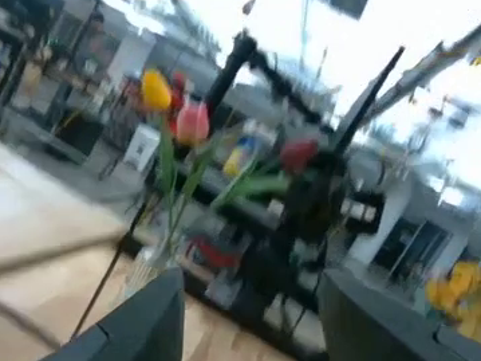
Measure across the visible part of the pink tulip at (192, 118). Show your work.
Physical span ≈ 5.9 cm
Opposite edges: (192, 102), (192, 145)
Apparent span = 145 − 102 = 43 px
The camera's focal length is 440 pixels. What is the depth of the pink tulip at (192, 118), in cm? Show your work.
Depth = focal length × physical span ÷ apparent span = 440 × 5.9 ÷ 43 = 60.4 cm
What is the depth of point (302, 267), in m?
0.749
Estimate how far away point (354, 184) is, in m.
0.613
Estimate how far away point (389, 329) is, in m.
0.073
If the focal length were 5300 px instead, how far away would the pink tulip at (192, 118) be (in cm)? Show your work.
Depth = focal length × physical span ÷ apparent span = 5300 × 5.9 ÷ 43 = 727.2 cm
